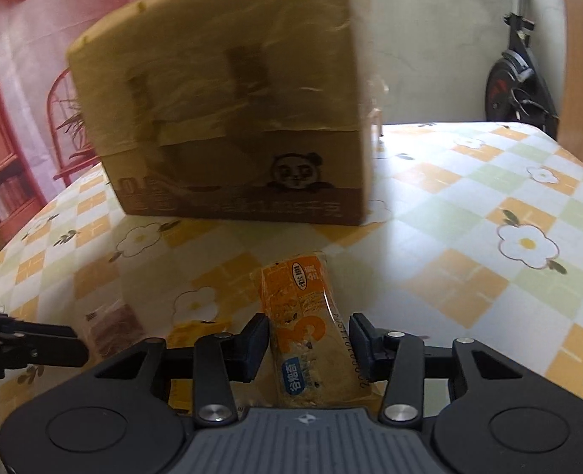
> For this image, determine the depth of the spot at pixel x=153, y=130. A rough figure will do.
About 10 in.
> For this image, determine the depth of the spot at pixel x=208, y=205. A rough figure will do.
About 12 in.
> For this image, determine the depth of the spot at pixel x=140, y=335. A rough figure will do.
About 8 in.
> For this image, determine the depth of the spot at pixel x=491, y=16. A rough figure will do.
About 41 in.
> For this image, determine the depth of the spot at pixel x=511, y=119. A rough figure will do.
About 39 in.
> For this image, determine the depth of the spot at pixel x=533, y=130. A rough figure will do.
About 15 in.
